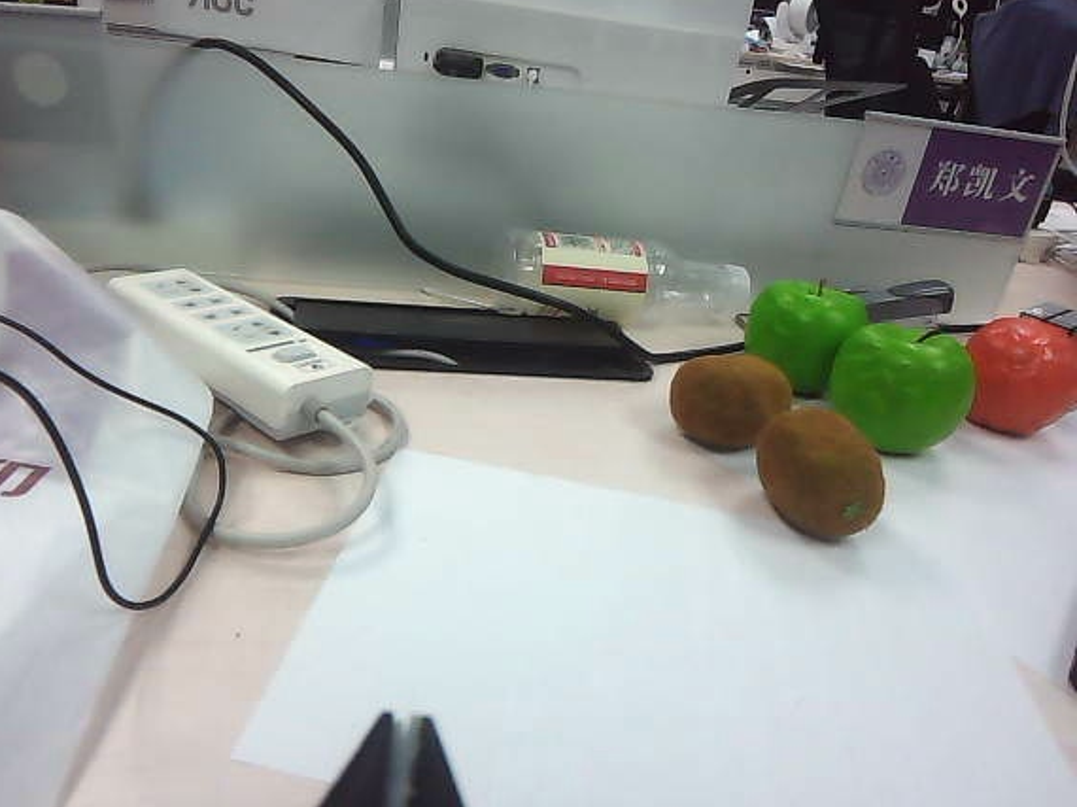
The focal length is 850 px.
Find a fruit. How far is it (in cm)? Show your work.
Pixel: (726, 397)
Endpoints: (669, 401), (790, 401)
Apparent size = 790 - 669 = 121 px
Physical size ≈ 6.9 cm
Depth = focal length · physical size / apparent size = 850 · 6.9 / 121 = 48.5 cm
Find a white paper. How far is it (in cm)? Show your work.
Pixel: (633, 666)
Endpoints: (308, 616), (1041, 724)
Apparent size = √((1041 - 308)² + (724 - 616)²) = 741 px
Physical size ≈ 29.5 cm
Depth = focal length · physical size / apparent size = 850 · 29.5 / 741 = 33.8 cm
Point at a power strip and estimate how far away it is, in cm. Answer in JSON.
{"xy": [265, 365], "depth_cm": 44.5}
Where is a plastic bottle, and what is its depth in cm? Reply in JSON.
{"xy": [620, 278], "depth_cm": 64.2}
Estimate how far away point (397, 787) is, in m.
0.09
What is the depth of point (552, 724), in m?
0.31
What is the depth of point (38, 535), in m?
0.32
